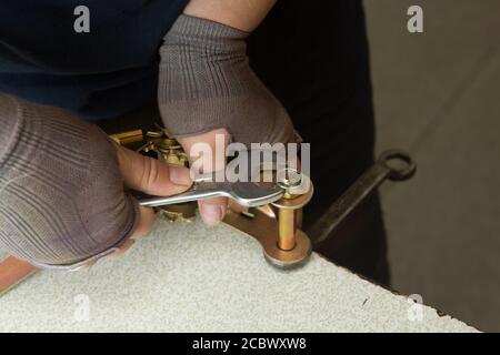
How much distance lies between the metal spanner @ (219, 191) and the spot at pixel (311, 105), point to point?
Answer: 21.7 centimeters
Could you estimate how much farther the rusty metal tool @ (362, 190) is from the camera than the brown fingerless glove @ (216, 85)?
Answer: 12.1 centimeters
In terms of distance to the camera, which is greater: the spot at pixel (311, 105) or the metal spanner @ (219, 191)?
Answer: the spot at pixel (311, 105)
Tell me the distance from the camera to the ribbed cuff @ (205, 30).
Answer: 70.0 centimeters
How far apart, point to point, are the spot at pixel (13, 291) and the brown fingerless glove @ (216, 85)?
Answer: 21.1 centimeters
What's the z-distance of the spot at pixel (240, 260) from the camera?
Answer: 71.4 centimeters
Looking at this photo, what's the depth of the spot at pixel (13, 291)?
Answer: 70.7 centimeters
